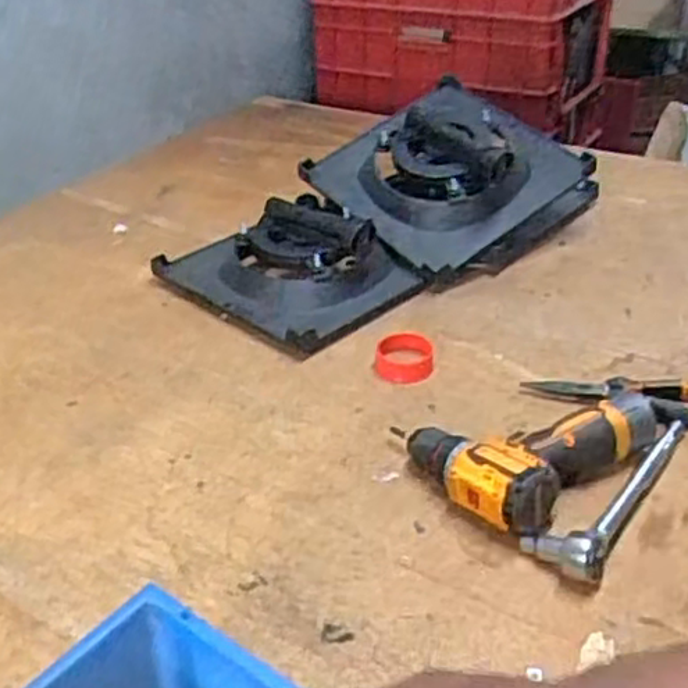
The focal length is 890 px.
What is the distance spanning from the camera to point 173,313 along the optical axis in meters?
1.132

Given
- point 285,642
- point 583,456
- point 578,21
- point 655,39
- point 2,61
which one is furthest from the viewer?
point 655,39

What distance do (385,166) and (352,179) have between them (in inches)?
1.99

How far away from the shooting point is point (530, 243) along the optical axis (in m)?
1.252

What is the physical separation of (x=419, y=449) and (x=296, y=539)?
14.5cm

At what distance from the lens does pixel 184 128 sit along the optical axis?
173.5cm

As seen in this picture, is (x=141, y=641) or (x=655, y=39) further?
(x=655, y=39)

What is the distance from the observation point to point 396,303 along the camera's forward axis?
114.5cm

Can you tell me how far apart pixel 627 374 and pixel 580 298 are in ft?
0.587

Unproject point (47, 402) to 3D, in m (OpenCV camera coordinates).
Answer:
(-0.326, 0.064, 0.971)

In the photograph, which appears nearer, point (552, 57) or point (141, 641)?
point (141, 641)

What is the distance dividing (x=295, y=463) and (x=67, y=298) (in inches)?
18.43

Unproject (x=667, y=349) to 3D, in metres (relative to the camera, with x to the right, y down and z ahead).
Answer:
(0.361, 0.005, 1.030)

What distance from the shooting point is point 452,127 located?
126.2 cm

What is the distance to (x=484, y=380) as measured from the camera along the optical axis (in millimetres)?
1004

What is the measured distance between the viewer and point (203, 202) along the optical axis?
1.451 metres

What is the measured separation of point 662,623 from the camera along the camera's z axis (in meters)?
0.725

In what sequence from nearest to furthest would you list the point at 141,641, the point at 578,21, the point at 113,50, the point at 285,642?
1. the point at 141,641
2. the point at 285,642
3. the point at 113,50
4. the point at 578,21

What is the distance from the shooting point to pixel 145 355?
104.9cm

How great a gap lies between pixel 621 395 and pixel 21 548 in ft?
1.942

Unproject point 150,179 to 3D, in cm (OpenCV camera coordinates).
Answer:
(-32.4, -27.5, 146.8)

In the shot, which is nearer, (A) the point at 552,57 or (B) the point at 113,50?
(B) the point at 113,50

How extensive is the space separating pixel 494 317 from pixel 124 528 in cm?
52.6
